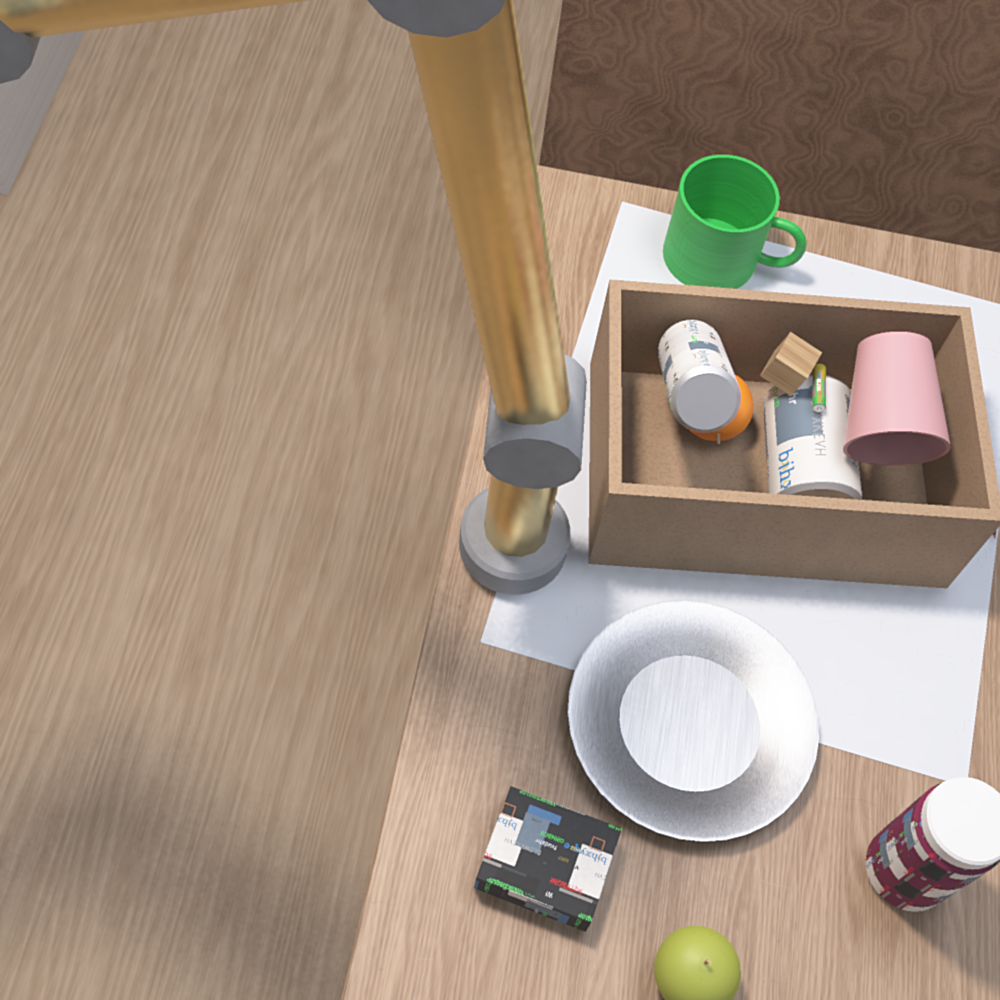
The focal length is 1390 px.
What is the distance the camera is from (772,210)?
123.7 cm

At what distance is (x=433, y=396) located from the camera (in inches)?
90.73

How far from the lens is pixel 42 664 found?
2030 mm

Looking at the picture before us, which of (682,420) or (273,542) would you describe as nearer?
(682,420)

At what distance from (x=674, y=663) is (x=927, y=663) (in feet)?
0.681

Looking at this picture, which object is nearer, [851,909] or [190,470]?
[851,909]

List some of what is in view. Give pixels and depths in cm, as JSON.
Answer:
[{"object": "box", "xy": [548, 859], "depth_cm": 98.8}, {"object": "cube", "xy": [791, 364], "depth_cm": 111.8}]

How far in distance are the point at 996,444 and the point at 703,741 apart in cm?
39.9

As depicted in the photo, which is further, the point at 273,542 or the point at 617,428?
the point at 273,542

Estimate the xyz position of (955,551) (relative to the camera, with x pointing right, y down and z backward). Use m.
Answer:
(0.359, 0.041, -1.093)

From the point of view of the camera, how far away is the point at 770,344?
118.4 cm

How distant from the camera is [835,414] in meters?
1.136

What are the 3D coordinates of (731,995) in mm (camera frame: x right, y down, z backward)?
(157, 337, -943)

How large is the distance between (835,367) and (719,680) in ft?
1.010

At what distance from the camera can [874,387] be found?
3.550 ft

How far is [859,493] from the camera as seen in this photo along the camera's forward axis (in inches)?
43.96

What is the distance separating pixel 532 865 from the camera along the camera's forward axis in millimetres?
985

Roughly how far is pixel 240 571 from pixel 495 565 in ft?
3.635
